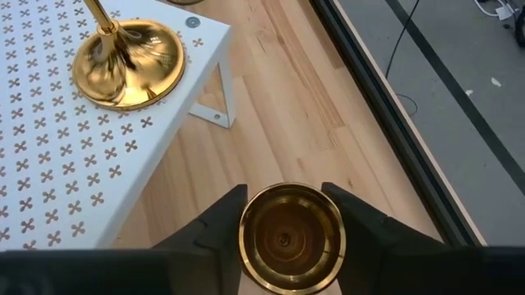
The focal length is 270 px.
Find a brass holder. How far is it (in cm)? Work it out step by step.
Location: (128, 64)
Opposite edges: (79, 50), (183, 68)
Size in the image = √((183 - 79)² + (68 - 50)²) = 106 px
Actual size ≈ 6.2 cm
Distance = focal length × actual size / size in the image = 270 × 6.2 / 106 = 15.8 cm
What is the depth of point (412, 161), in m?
0.288
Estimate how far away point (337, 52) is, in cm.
35.2
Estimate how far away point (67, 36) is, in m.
0.177
